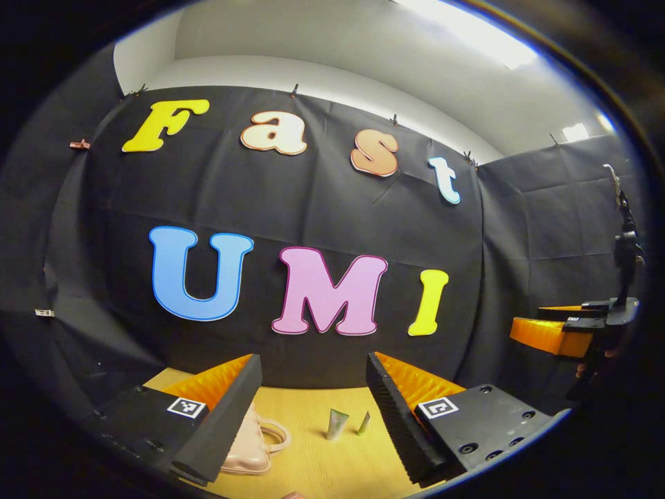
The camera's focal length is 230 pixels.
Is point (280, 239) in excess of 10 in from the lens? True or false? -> true
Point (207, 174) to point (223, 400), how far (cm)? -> 75.2 cm
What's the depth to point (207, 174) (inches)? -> 24.3 in
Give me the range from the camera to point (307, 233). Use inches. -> 27.3 in
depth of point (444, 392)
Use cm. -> 7.7 cm
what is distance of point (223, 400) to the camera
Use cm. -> 7.1 cm
